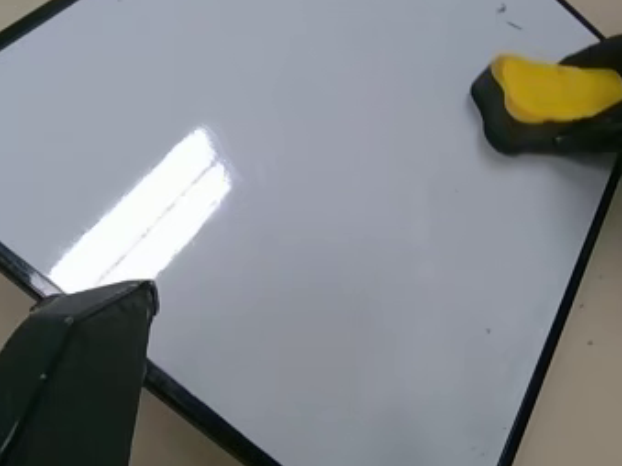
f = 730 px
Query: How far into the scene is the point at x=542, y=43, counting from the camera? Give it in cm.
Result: About 34.4 centimetres
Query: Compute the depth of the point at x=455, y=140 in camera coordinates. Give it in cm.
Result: About 28.5 centimetres
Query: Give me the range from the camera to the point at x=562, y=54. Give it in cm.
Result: About 34.7 centimetres
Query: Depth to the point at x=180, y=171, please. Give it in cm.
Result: About 22.5 centimetres
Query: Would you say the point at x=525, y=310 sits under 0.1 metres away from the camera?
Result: No
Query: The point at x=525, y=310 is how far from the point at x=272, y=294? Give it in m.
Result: About 0.098 metres
